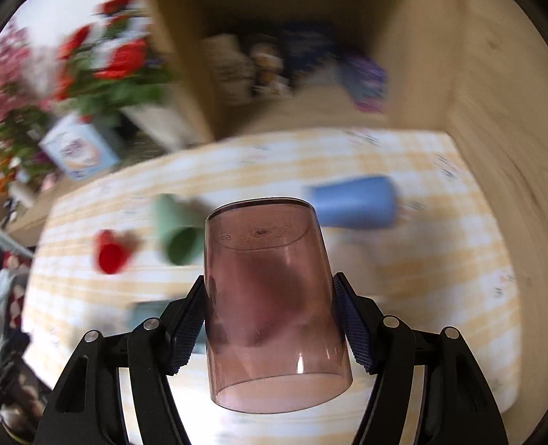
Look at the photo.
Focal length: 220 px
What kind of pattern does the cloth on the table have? The cloth has a pale yellow and white checked pattern.
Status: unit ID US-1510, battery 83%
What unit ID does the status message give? The unit ID is US-1510.
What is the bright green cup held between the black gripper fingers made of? The cup between the gripper fingers is not bright green but a see-through brownish pink, and it looks like plastic or glass.
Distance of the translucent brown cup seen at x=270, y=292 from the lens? about 8 cm
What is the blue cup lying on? The blue cup is lying on a light-coloured patterned cloth.
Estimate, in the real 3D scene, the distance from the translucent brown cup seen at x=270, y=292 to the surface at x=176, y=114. about 45 cm
